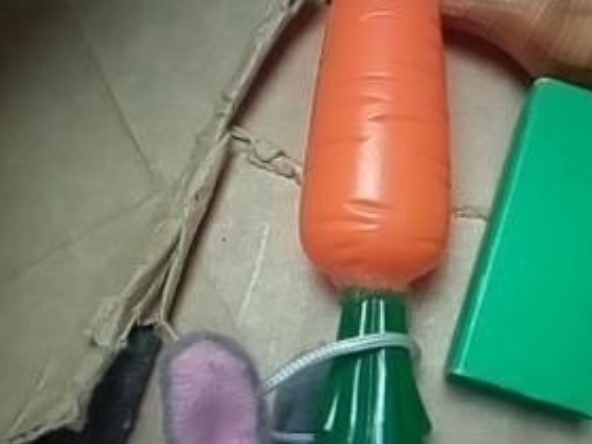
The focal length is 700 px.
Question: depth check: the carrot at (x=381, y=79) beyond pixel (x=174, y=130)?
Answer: No.

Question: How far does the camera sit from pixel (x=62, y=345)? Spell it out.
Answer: Fifteen centimetres.

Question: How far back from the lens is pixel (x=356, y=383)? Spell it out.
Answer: Thirteen centimetres.

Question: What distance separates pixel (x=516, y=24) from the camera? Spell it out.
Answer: Fifteen centimetres.

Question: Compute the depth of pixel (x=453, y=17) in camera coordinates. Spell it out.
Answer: Sixteen centimetres.

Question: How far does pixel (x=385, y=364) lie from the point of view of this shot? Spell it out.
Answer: Thirteen centimetres.

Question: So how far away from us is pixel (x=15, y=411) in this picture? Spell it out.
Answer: Fifteen centimetres.

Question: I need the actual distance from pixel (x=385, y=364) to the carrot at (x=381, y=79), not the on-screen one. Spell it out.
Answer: Five centimetres.

